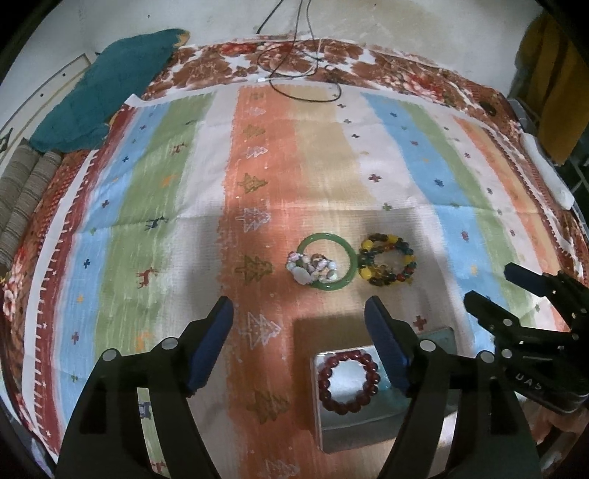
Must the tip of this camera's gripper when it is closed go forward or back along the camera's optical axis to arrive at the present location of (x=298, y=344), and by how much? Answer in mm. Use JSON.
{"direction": "forward", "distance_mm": 87}

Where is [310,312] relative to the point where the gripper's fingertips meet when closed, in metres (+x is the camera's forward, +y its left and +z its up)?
(0.106, -0.013, -0.040)

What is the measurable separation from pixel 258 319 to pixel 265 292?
31mm

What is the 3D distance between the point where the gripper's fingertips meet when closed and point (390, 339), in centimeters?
6.3

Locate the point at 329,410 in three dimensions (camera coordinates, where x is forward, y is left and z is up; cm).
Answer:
(18.4, -3.2, -17.1)

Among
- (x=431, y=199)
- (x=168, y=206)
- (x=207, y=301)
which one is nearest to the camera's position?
(x=207, y=301)

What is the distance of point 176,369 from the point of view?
0.056m

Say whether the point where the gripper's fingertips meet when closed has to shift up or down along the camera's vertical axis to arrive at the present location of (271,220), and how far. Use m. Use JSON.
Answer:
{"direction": "up", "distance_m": 0.064}

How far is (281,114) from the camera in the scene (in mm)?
405

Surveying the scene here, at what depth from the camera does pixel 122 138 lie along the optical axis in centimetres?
36.2

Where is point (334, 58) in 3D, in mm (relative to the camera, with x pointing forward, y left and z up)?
(571, -120, 623)

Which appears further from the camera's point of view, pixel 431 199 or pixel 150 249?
pixel 431 199

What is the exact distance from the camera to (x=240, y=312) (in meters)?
0.225

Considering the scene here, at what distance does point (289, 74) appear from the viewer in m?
0.513

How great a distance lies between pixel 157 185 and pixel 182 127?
0.161 m

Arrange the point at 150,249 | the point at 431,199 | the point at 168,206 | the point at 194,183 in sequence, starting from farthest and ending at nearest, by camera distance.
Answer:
the point at 431,199 → the point at 194,183 → the point at 168,206 → the point at 150,249

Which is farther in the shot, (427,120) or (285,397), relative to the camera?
(427,120)

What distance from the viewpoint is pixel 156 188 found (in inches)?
11.76

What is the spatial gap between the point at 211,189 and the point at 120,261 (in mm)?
168

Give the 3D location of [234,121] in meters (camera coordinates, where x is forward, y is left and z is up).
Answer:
(0.384, 0.124, 0.236)

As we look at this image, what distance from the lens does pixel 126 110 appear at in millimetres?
392

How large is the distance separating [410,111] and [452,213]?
0.359 m

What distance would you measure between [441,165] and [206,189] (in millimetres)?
447

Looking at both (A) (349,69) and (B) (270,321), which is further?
(A) (349,69)

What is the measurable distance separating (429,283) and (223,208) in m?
0.291

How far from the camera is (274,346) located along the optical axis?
0.212 metres

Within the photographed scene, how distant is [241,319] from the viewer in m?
0.221
